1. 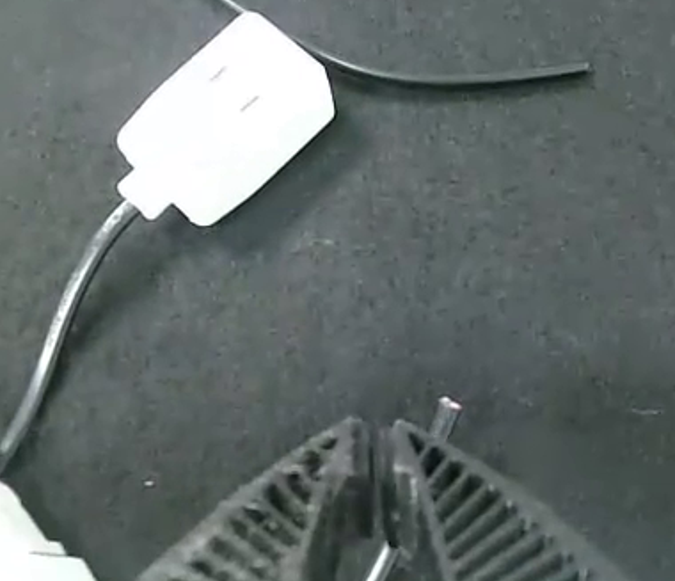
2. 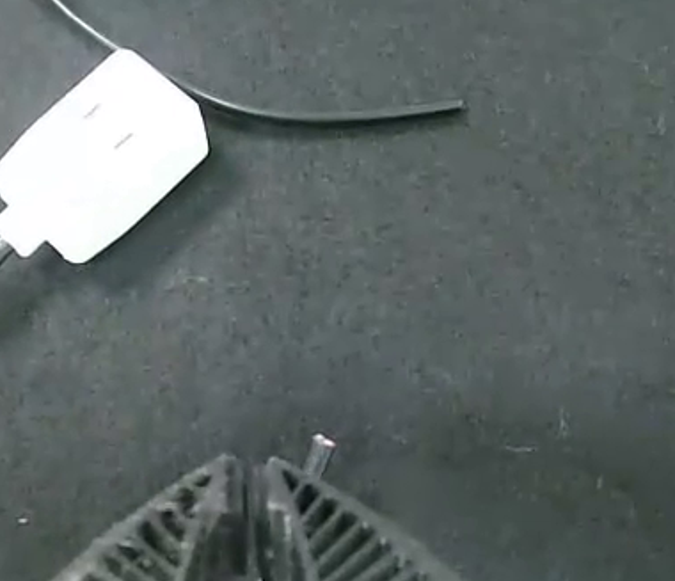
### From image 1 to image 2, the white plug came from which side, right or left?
right

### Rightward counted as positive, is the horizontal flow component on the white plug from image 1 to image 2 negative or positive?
negative

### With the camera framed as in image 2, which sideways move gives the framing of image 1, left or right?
left

